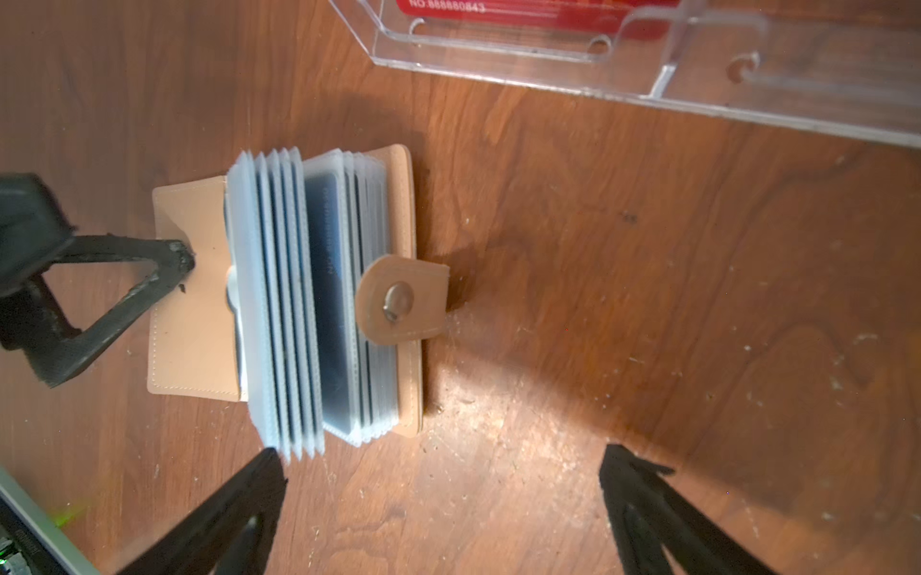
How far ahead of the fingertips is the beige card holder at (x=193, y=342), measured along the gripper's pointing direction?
82 mm in the pointing direction.

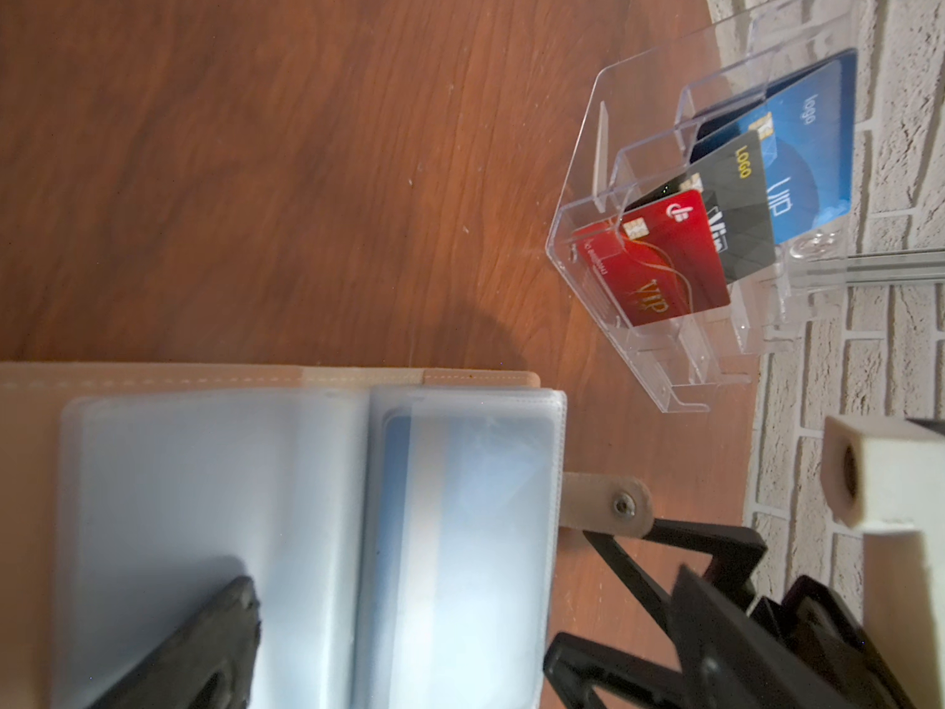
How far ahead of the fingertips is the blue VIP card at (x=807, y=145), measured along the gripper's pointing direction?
131 mm in the pointing direction.

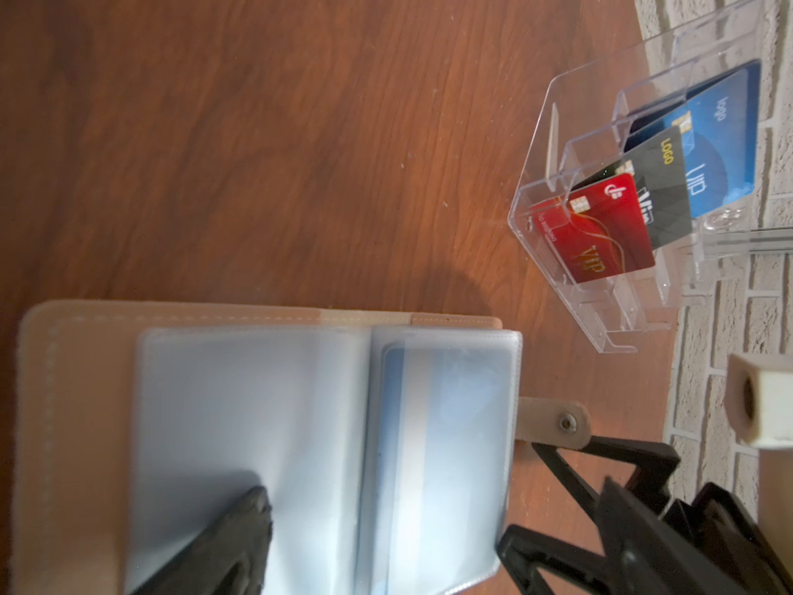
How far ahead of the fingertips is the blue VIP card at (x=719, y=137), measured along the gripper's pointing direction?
131 mm in the pointing direction.

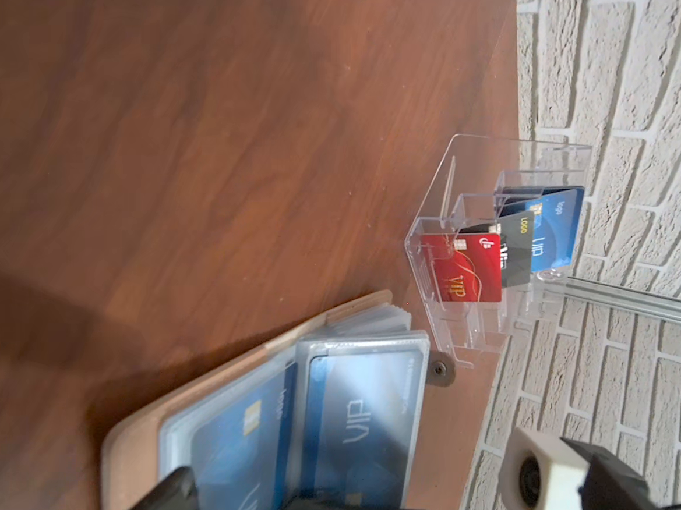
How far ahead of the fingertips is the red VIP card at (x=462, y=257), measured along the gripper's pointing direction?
191 mm in the pointing direction.

